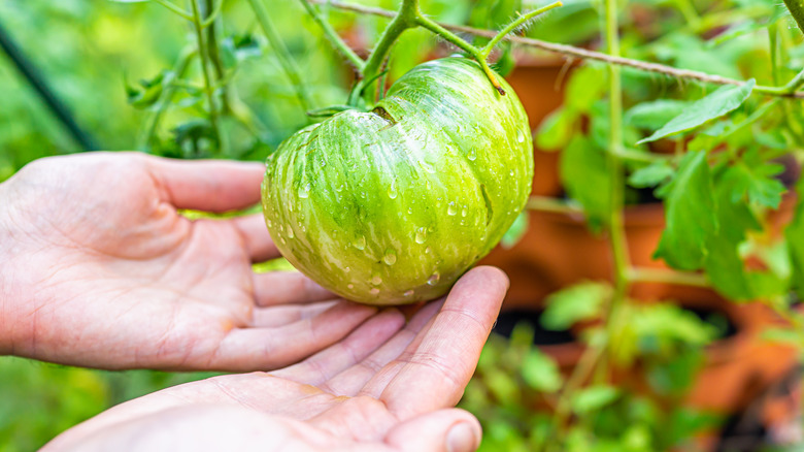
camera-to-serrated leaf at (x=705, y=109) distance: 278 mm
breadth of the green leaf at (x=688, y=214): 20 mm
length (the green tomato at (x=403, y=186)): 101 mm
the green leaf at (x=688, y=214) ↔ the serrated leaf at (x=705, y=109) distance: 49 mm
